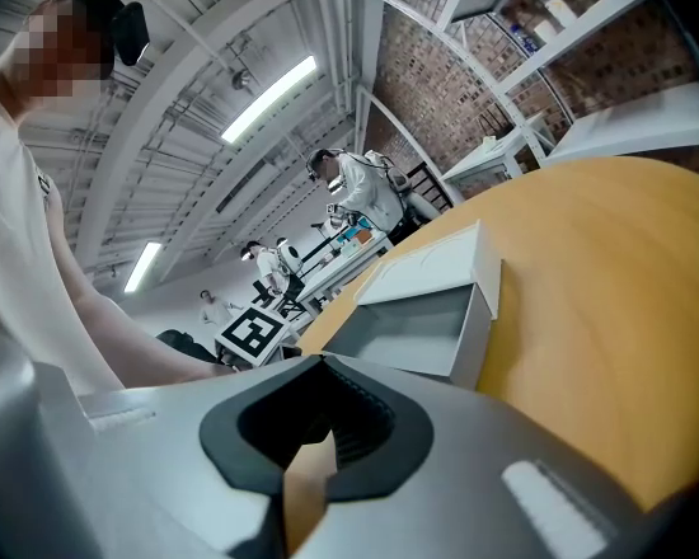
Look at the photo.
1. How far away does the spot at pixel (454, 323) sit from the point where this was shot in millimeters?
~250mm
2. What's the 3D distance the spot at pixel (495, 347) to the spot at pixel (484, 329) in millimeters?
~24mm
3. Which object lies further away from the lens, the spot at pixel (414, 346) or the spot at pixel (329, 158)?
The spot at pixel (329, 158)
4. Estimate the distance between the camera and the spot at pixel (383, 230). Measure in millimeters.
~1398mm
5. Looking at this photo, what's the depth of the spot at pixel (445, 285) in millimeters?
~232mm
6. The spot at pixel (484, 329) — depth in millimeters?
~193mm
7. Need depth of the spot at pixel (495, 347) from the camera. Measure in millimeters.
~186mm
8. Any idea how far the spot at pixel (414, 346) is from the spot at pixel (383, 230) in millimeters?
~1228mm
